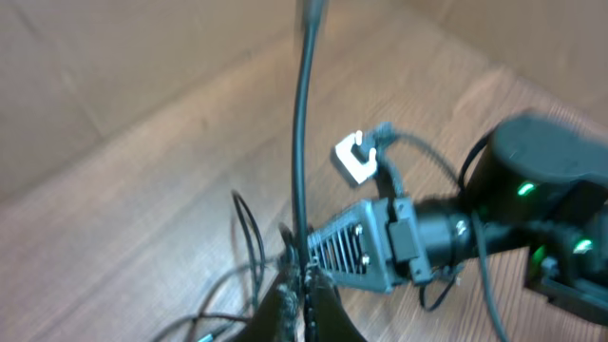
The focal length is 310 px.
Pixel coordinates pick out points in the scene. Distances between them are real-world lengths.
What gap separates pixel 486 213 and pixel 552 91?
0.683m

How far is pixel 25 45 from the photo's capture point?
30.2 cm

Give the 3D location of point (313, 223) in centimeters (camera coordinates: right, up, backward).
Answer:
(1.2, -7.5, -44.4)

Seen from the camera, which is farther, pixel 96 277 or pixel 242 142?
pixel 242 142

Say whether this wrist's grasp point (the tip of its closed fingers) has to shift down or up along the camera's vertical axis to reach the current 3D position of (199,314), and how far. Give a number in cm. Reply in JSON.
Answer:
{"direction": "down", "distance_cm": 13.5}

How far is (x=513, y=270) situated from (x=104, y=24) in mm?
643

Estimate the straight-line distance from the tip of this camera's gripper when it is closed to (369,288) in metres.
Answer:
0.137

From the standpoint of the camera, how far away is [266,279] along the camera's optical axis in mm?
394

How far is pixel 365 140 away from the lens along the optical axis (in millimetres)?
267

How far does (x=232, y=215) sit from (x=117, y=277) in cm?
15.3

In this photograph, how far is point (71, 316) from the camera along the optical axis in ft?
1.104

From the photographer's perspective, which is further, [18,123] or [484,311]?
[484,311]

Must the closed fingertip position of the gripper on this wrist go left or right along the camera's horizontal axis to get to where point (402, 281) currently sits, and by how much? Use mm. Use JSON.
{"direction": "right", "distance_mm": 73}

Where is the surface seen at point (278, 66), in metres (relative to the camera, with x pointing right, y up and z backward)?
(-0.050, 0.203, -0.593)

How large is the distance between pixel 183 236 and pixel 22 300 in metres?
0.175

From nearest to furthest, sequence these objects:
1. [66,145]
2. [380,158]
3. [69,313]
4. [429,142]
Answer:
[380,158] < [69,313] < [66,145] < [429,142]

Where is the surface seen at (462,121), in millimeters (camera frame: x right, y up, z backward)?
(313, 100, -612)

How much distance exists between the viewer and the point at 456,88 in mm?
660

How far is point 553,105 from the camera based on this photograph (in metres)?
0.697

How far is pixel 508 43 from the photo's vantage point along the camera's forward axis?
0.703m

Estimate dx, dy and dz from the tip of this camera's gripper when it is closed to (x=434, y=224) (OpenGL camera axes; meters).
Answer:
(0.103, -0.008, -0.146)

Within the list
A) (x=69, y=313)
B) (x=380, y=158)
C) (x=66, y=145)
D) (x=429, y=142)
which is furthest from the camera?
(x=429, y=142)

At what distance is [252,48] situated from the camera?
0.599m

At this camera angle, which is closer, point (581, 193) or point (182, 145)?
point (581, 193)

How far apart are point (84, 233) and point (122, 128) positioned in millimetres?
162

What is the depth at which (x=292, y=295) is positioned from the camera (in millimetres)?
73

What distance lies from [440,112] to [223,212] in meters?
0.459
